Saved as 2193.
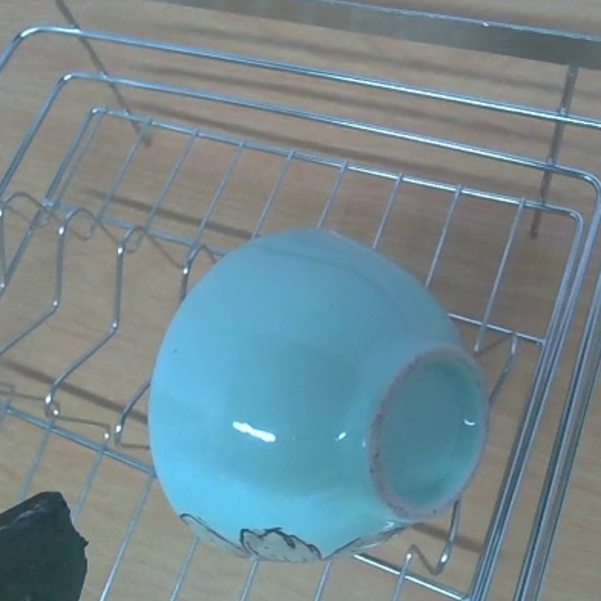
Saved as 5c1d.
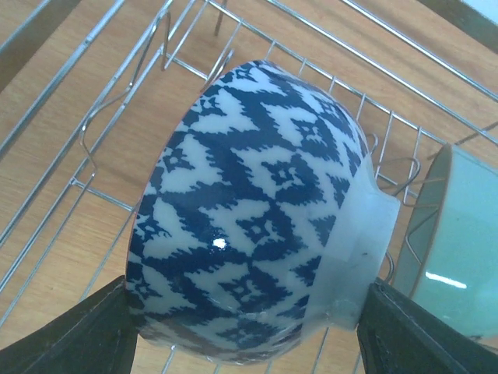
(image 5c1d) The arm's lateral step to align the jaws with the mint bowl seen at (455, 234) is 4 inches right.
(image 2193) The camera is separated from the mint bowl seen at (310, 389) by 7 inches.
